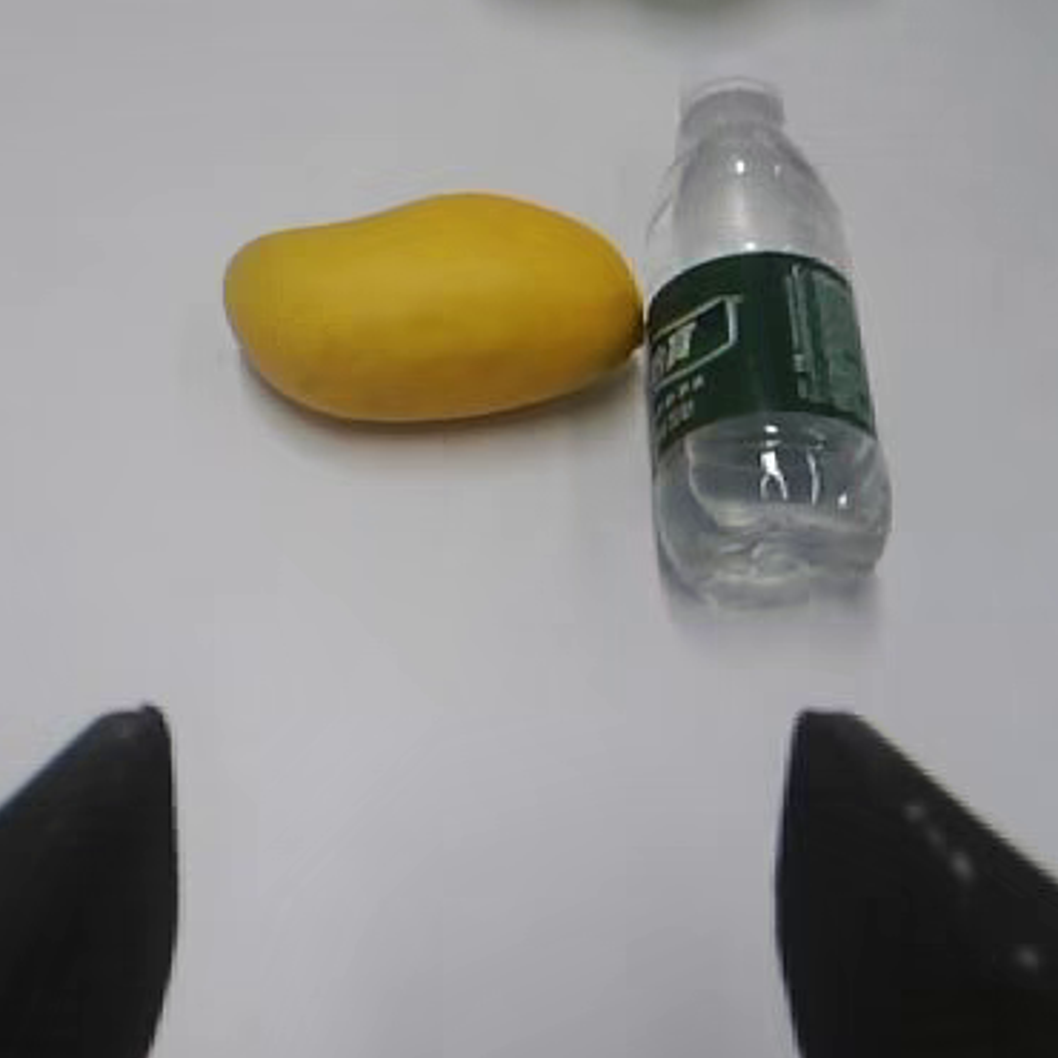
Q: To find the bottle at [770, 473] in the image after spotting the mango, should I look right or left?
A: right
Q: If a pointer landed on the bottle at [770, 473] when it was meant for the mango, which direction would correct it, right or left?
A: left
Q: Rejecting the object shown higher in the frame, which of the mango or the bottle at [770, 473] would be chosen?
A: the bottle
